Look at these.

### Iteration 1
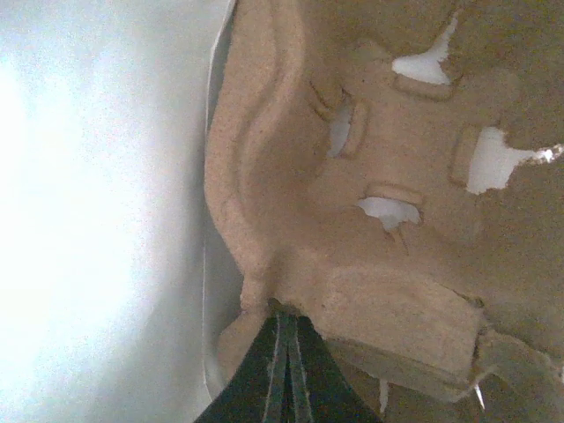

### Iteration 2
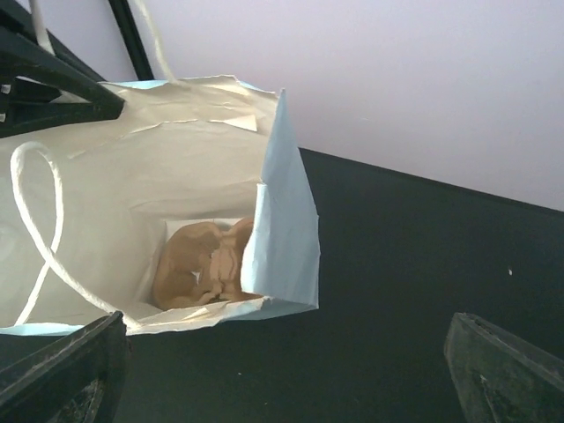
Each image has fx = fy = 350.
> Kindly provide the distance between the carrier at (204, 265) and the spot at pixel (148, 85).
around 219 mm
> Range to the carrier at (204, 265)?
around 385 mm
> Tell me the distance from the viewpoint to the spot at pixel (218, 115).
around 243 mm
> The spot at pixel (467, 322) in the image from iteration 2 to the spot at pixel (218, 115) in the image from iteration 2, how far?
around 206 mm
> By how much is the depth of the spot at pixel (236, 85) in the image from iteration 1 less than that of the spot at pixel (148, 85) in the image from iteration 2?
115 mm
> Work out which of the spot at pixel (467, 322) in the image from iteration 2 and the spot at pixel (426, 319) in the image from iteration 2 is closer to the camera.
the spot at pixel (467, 322) in the image from iteration 2
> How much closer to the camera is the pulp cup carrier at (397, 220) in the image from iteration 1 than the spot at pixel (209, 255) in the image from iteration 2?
251 mm
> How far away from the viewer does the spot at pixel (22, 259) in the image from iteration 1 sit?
around 107 mm
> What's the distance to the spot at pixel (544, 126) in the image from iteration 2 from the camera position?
around 500 mm
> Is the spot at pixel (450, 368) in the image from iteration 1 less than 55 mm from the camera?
no
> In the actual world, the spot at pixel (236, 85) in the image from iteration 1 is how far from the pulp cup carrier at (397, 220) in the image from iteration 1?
around 79 mm
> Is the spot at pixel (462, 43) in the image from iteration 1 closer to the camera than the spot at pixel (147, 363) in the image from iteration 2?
yes
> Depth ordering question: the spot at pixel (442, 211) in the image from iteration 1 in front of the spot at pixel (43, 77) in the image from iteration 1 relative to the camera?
no
